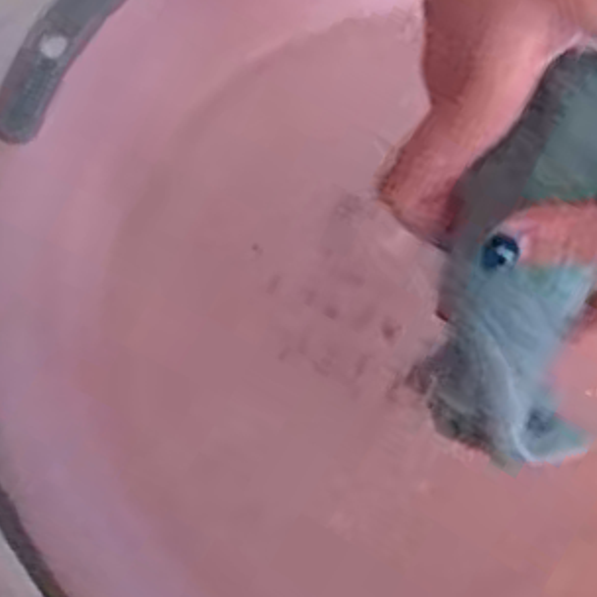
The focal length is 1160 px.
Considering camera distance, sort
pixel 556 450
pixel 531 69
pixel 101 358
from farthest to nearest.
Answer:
1. pixel 101 358
2. pixel 556 450
3. pixel 531 69

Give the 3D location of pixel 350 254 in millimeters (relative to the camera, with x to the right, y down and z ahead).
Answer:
(24, -21, 545)

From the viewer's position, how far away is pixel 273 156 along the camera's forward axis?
542mm

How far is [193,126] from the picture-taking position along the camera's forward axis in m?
0.528

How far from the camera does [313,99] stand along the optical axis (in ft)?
1.783

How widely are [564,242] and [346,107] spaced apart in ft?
0.759

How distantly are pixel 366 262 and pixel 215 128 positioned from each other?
9.4 cm

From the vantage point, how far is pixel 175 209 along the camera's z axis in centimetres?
52.8

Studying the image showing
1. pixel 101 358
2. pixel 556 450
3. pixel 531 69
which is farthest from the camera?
pixel 101 358

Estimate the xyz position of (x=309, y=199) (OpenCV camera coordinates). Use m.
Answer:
(0.005, -0.047, 0.543)

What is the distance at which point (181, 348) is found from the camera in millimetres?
525

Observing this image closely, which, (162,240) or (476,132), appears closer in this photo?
(476,132)

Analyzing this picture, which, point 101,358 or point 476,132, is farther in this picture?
point 101,358

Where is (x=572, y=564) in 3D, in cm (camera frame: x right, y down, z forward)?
(11.6, 11.3, 49.4)

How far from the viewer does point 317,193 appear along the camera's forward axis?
54.5cm

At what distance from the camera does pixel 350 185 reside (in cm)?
54.7

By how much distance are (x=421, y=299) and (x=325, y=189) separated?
0.226 feet

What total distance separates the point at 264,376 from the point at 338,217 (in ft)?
0.272

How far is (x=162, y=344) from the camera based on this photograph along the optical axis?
0.523 m

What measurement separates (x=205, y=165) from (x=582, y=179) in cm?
21.9

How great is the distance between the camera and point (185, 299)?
0.528m

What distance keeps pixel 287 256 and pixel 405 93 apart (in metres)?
0.095
